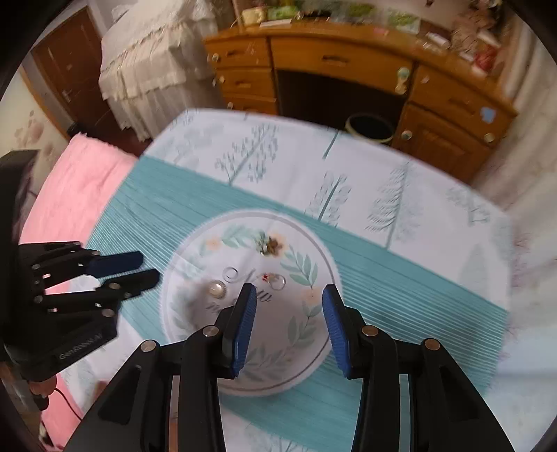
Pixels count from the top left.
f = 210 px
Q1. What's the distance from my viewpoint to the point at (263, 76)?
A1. ~68.4 centimeters

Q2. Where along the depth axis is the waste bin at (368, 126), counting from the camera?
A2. ~81.4 centimeters

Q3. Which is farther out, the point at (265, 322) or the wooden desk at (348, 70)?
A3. The wooden desk at (348, 70)

